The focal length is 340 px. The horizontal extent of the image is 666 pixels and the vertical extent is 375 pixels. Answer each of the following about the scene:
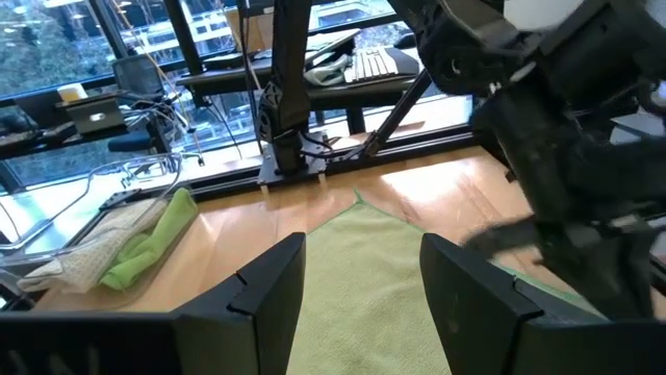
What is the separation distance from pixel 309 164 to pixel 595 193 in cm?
46.3

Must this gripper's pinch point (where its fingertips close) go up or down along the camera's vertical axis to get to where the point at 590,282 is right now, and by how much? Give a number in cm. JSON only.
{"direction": "down", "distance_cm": 4.7}

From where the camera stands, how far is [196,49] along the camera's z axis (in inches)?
42.53

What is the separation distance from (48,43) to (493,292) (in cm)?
372.3

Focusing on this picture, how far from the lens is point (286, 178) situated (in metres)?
0.60

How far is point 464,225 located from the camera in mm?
435

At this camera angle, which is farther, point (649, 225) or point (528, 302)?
point (649, 225)

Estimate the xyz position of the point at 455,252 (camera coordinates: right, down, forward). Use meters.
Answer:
(0.032, 0.016, 0.089)

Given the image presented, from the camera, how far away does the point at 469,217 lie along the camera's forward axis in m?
0.45

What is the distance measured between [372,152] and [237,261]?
0.973 feet

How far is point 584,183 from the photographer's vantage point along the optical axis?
0.23 m

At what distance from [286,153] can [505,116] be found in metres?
0.40

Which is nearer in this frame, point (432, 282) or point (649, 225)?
point (432, 282)

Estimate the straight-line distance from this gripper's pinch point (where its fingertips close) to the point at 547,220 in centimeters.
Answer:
19.6

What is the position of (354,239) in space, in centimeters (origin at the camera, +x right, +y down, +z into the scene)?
(2.5, 6.5, 45.4)

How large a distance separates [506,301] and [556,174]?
223 millimetres

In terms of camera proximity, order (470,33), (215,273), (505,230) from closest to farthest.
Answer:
(505,230) → (470,33) → (215,273)

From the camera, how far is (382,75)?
83.2cm

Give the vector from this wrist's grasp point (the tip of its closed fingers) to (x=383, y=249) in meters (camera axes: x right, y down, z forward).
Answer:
(0.050, 0.054, 0.315)

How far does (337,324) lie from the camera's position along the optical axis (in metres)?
0.34

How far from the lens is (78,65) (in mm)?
2796

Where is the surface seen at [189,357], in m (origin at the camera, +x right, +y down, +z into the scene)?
(-0.017, 0.019, 0.038)

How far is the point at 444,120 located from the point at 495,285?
2.152 feet

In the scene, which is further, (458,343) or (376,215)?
(376,215)

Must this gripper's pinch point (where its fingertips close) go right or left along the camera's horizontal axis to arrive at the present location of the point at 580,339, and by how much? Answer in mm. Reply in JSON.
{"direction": "right", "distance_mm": 23}

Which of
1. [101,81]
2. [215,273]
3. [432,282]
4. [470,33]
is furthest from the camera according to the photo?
[101,81]

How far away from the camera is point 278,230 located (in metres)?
0.51
